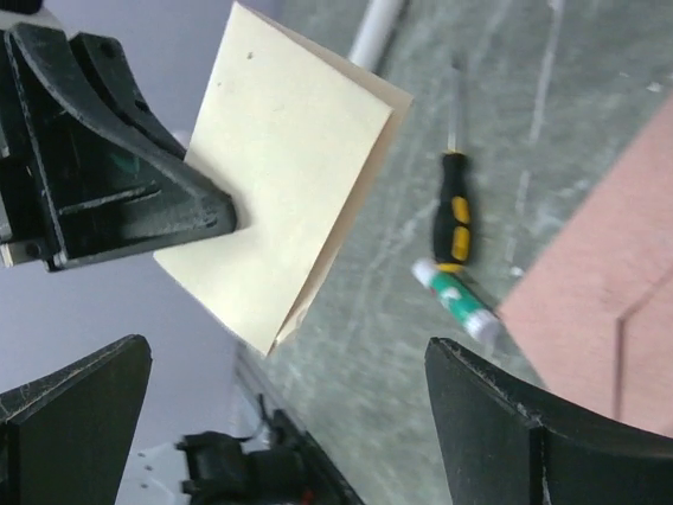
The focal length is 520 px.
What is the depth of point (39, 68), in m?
0.20
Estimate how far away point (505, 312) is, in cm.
33.1
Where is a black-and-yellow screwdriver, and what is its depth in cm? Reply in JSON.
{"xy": [450, 230], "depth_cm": 35.2}
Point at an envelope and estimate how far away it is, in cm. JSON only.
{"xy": [300, 117], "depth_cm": 17.2}
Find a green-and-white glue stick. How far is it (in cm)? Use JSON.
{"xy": [481, 325], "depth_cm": 32.9}
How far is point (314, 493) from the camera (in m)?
0.57
